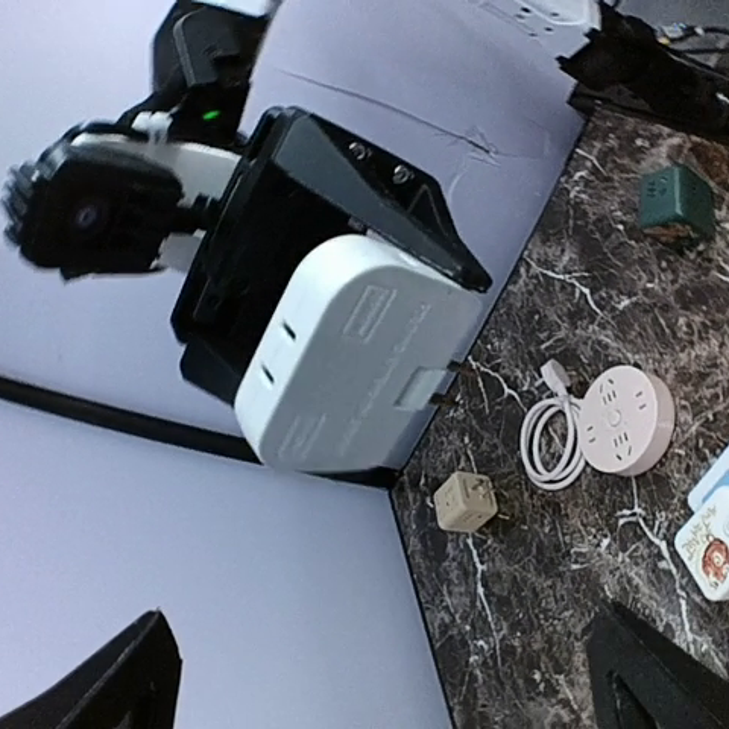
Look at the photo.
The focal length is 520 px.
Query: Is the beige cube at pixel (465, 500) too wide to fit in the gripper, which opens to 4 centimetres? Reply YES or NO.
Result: YES.
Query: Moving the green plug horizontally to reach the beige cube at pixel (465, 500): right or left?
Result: Left.
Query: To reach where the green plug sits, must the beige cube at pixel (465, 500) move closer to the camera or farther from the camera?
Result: Closer.
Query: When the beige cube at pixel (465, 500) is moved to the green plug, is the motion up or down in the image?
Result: Up.
